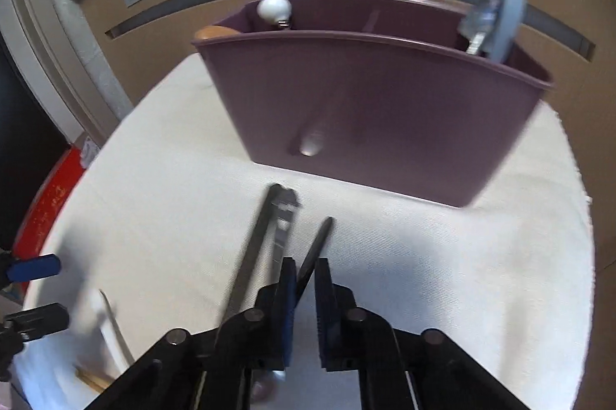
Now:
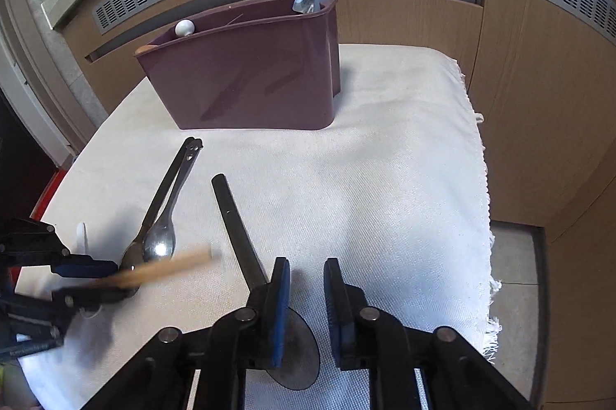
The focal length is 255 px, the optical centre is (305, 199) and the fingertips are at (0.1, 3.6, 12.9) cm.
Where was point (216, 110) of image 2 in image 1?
[317, 147]
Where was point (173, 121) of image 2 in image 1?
[241, 146]
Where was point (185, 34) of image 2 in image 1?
[277, 20]
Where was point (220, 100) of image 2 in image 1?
[326, 135]
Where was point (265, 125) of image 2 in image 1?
[389, 185]
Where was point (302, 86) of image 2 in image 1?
[465, 149]
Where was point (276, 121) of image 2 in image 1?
[408, 185]
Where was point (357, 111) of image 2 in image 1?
[497, 186]
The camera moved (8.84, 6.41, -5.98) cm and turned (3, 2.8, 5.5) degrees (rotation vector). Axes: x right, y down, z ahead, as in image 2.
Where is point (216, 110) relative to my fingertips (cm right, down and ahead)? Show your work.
Same point in image 1: (317, 147)
Lens distortion: too large to triangulate
Depth: about 21.7 cm
Right of the camera: about -8.3 cm
Down from the camera: about -8.3 cm
Offset = (right, down, depth) - fingertips = (-8.3, -8.3, 21.7) - (0.1, 3.6, 12.9) = (-8.4, -11.9, 8.8) cm
Between the fingers? no
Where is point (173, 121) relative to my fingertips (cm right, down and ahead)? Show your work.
Same point in image 1: (241, 146)
Lens distortion: too large to triangulate
Depth: about 26.9 cm
Right of the camera: about -16.1 cm
Down from the camera: about -9.5 cm
Offset = (right, down, depth) - fingertips = (-16.1, -9.5, 26.9) - (0.1, 3.6, 12.9) = (-16.2, -13.1, 14.0) cm
Between the fingers? no
